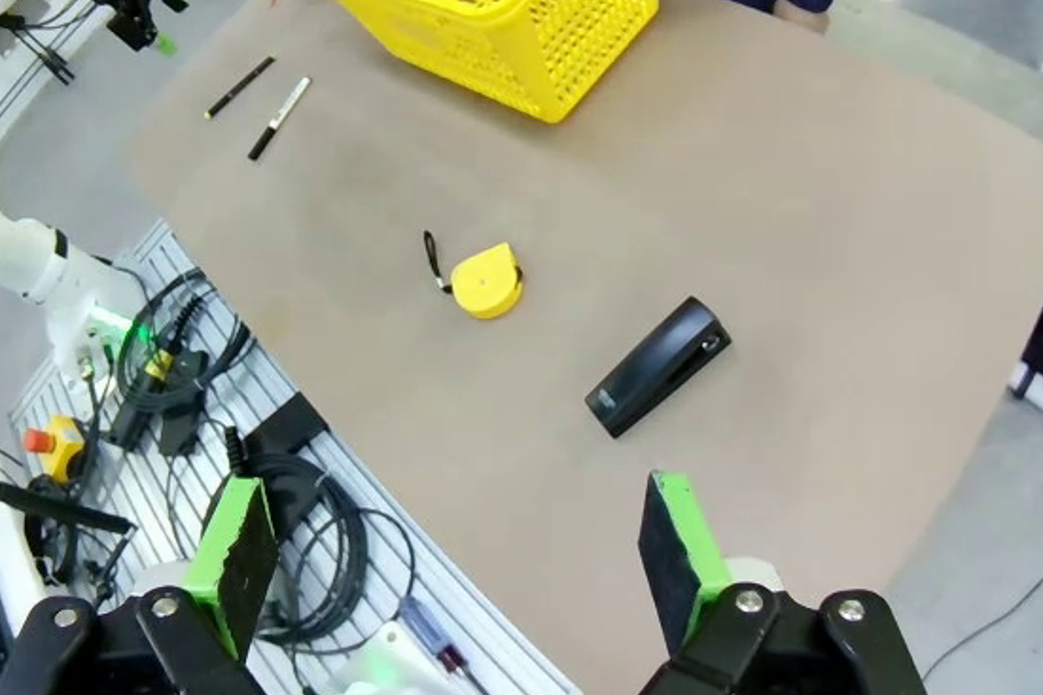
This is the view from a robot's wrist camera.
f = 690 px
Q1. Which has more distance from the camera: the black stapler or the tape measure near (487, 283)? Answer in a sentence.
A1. Of the pair the tape measure near (487, 283) and the black stapler, the one farther out is the tape measure.

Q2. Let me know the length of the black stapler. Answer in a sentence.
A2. Measured end to end, the black stapler is approximately 11.2 cm.

